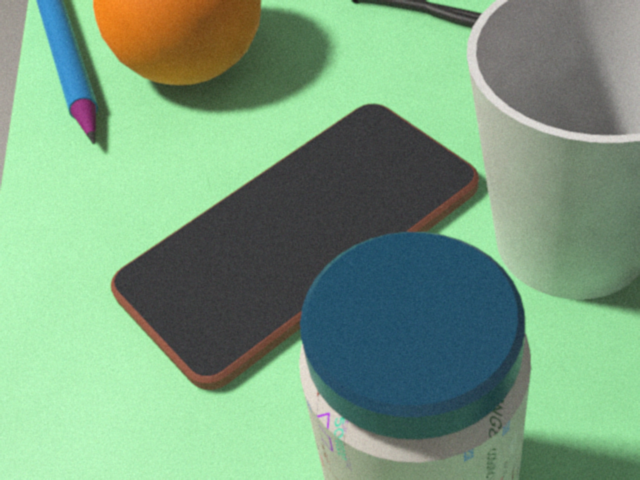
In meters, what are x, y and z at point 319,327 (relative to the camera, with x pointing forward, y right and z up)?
(0.237, 0.000, -0.022)

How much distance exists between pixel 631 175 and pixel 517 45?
75mm

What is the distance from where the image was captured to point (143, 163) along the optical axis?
43.9cm

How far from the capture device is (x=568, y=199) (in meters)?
0.311

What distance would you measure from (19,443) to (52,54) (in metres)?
0.216

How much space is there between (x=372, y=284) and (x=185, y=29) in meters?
0.219

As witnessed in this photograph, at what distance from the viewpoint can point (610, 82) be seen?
360 millimetres

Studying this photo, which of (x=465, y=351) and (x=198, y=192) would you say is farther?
(x=198, y=192)

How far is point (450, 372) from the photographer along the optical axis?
0.225 metres

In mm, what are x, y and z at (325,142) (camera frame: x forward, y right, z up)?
(423, 2, 43)

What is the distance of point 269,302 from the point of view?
1.213 feet

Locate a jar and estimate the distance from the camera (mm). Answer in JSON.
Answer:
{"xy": [415, 362], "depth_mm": 228}

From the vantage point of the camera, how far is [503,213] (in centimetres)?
34.6

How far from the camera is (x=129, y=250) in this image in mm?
406

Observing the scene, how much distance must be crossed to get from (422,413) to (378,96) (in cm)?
25.4

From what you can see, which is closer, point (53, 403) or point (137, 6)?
point (53, 403)

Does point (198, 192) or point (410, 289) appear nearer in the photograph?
point (410, 289)

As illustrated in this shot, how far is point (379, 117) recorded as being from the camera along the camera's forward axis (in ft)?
1.408
